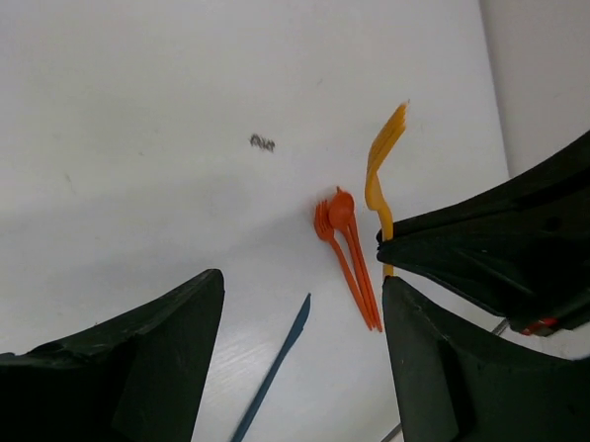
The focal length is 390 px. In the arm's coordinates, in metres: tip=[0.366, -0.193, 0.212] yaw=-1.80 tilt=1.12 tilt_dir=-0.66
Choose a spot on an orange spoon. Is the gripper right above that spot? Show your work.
Orange spoon: pixel (341, 216)
Going straight down, the gripper lands at: (138, 271)
Gap right in the image ≈ 0.214 m
Gap up in the image ≈ 0.063 m
Image right, in the arm's axes = (cos(yaw), sin(yaw)) = (cos(-1.80), sin(-1.80)) = (-0.227, -0.974)
Image up, in the arm's axes = (-sin(yaw), cos(yaw)) = (0.974, -0.227)
Move = gap right × image right + gap up × image up = 0.214 × (-0.227, -0.974) + 0.063 × (0.974, -0.227) = (0.013, -0.223) m
Goal = tip + move = (0.366, -0.193) + (0.013, -0.223) = (0.379, -0.416) m
Distance to move = √(0.013² + (-0.223)²) = 0.223 m
Lined up (within 0.02 m)? 0.223 ≥ 0.02, so no
